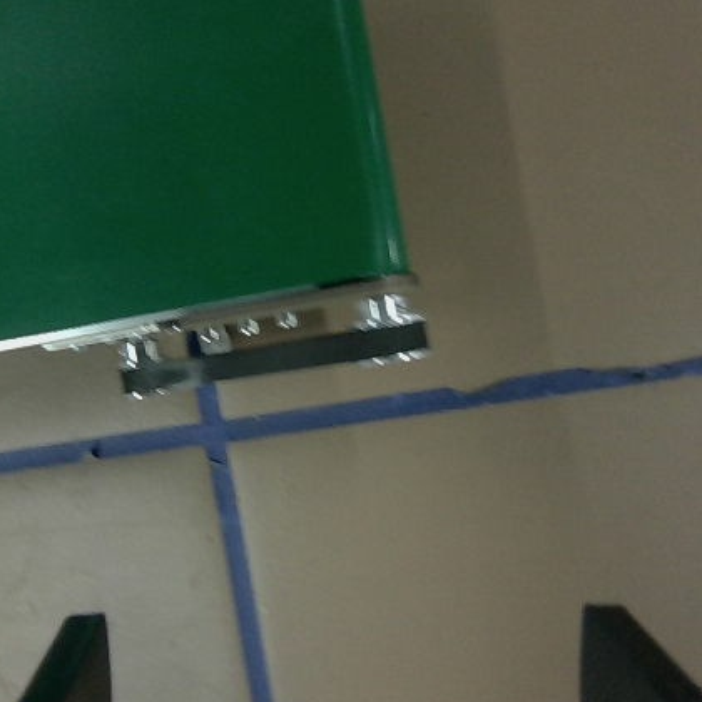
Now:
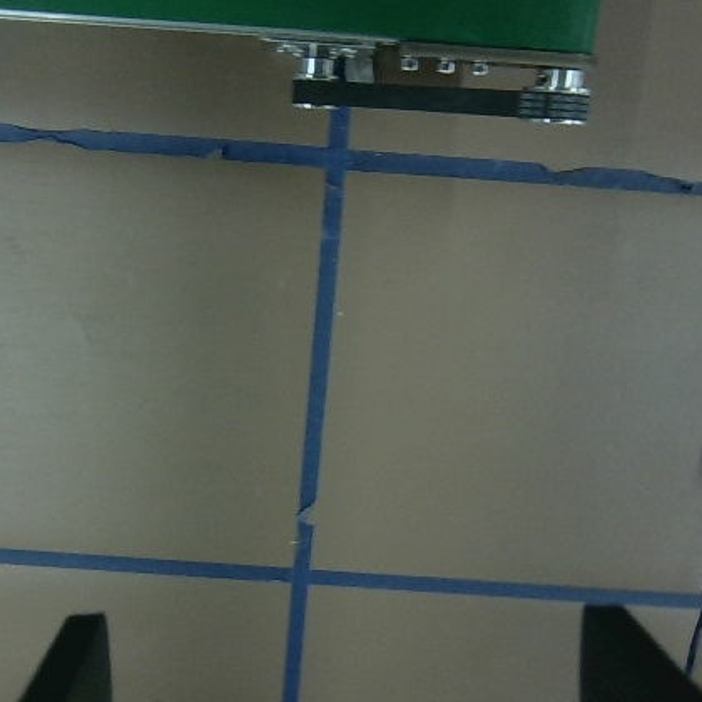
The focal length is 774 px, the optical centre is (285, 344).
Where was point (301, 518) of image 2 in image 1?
out of view
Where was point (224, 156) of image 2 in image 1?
[97, 455]
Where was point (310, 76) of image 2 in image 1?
[130, 364]
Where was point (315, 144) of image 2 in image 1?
[187, 423]
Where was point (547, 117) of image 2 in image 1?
[377, 356]
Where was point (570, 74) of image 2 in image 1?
[389, 301]
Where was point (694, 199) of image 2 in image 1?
[656, 386]
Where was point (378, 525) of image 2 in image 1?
out of view
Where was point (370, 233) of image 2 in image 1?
[272, 507]
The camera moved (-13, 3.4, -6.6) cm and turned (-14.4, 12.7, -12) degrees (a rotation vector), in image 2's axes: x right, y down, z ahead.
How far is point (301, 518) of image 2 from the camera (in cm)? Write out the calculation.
In image 1: out of view, so can't triangulate
Depth by eye: about 44.7 cm
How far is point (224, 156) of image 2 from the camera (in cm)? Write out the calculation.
In image 1: (97, 455)
Lens distortion: small
With the camera's turn undone = (97, 455) rotated by (14.4, -12.7, 12) degrees = (-99, 197)
Parallax in x = -99 - 224 = -323 px
Pixels from centre = -99 - 285 = -384 px
Depth = (focal length * move right - pixels from centre * move ahead) / parallax = (774 * (-13) - (-384) * (-6.6)) / (-323) = (-10062 - 2534.4) / (-323) = -12596.4 / (-323) = 39.0 cm
